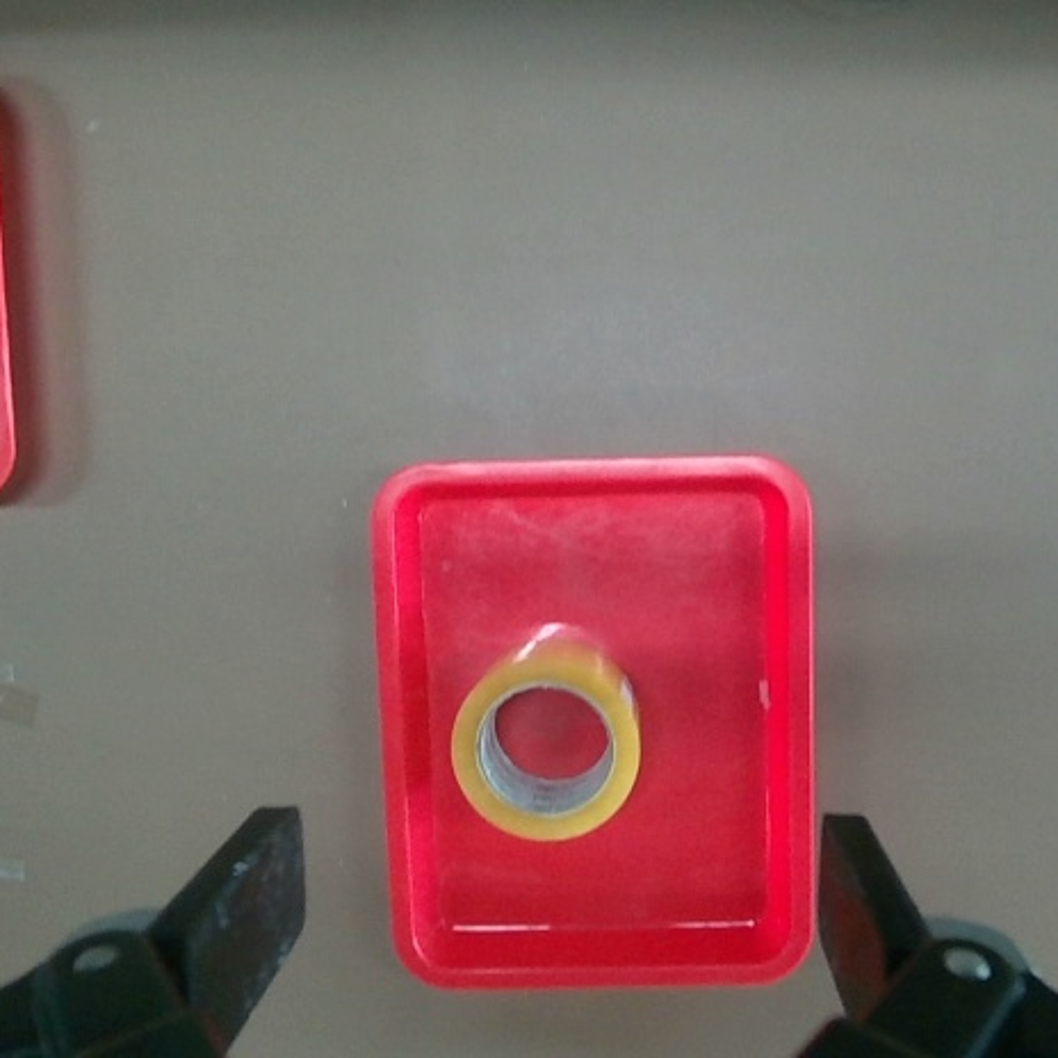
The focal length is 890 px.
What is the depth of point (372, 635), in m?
0.568
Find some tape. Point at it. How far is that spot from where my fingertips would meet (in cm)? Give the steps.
Where the fingertips would meet: pixel (570, 835), depth ≈ 16.4 cm
Tape: pixel (539, 808), depth ≈ 53.0 cm
Forward = object depth - fingertip depth = 53.0 - 16.4 = 36.6 cm
Right of the fingertips ≈ -4.3 cm
Down from the fingertips ≈ 11.7 cm
Straight-line distance = √(forward² + right² + down²) = √(36.6² + (-4.3)² + 11.7²) = 38.7 cm
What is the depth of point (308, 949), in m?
0.583
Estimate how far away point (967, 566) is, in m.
0.558
